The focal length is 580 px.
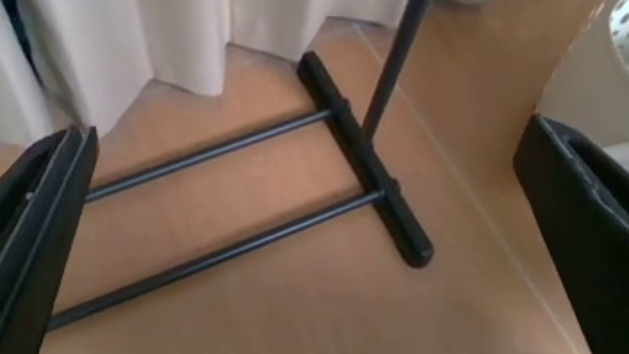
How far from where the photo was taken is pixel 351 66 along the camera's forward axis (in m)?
1.045

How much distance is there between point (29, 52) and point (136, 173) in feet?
0.775

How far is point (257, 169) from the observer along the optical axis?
3.013 feet

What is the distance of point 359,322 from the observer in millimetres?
830

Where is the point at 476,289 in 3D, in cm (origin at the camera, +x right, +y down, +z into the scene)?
(23.4, 16.4, 87.8)

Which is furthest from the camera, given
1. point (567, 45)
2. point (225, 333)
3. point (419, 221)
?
point (567, 45)

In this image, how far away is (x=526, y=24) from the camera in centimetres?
115.2

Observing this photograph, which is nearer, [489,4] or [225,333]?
[225,333]

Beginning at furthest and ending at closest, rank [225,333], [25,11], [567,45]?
[567,45], [225,333], [25,11]

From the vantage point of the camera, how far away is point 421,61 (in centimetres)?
107.3

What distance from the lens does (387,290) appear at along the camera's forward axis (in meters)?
0.858

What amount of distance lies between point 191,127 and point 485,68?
54.3cm

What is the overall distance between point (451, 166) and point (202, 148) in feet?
1.335

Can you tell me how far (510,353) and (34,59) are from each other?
30.01 inches

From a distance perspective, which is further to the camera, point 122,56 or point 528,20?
point 528,20

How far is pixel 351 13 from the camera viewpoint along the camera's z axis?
1.048 m

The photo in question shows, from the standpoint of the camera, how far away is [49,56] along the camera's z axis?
72.1 centimetres

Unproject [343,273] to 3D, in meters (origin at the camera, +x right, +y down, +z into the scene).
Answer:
(0.039, 0.140, 0.860)

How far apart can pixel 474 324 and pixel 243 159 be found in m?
0.423

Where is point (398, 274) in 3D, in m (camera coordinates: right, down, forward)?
(0.120, 0.143, 0.871)

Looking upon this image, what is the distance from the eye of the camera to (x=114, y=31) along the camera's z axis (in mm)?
768

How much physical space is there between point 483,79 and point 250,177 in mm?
468

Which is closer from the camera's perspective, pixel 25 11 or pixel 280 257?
pixel 25 11
